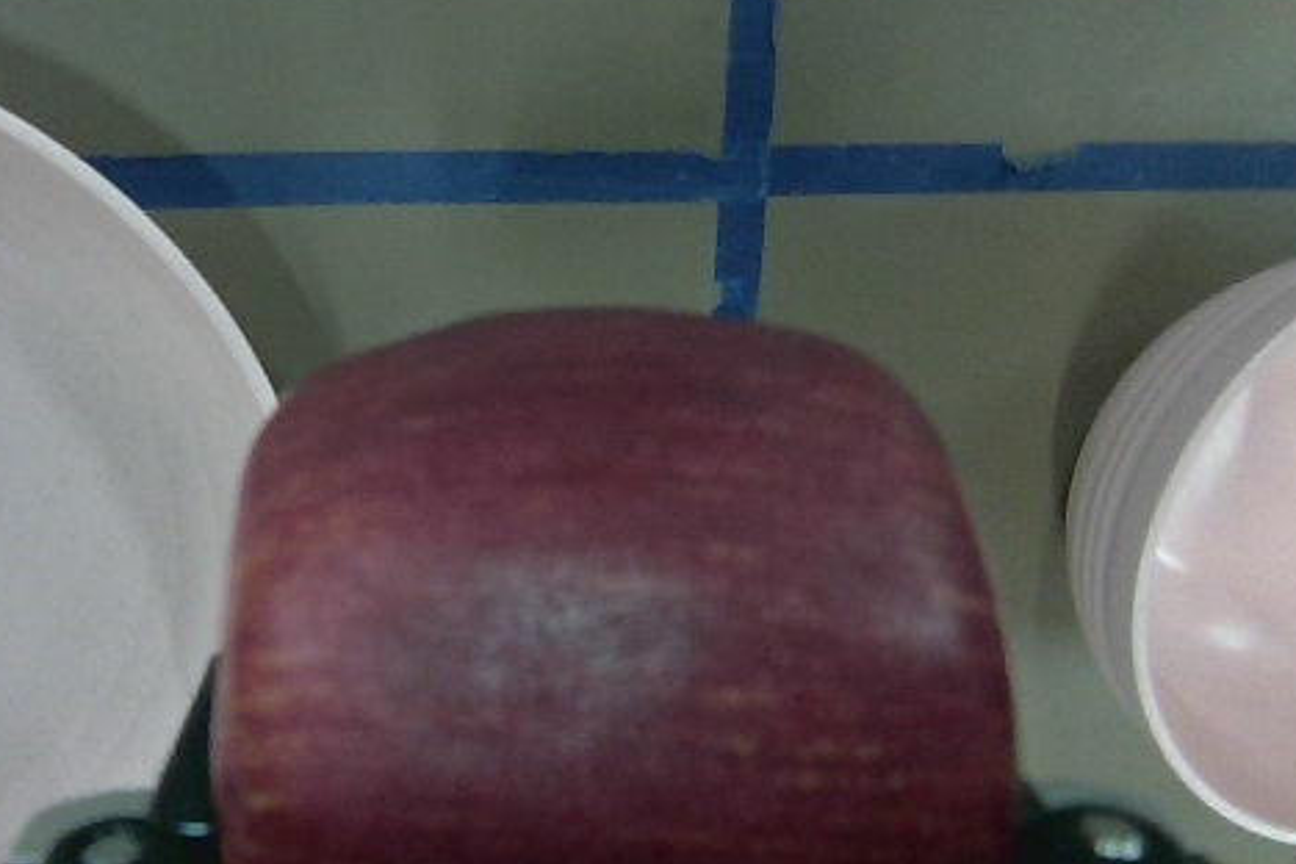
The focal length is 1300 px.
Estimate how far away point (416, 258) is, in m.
0.249
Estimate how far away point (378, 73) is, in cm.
23.8
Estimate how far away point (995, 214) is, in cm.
26.4
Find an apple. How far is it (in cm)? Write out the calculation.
Position in the image: (613, 760)
Opposite edges: (220, 686), (1006, 686)
Size in the image = 1006 - 220 = 786 px
Real size ~ 6.7 cm
Depth = focal length * real size / size in the image = 1300 * 6.7 / 786 = 11.1 cm
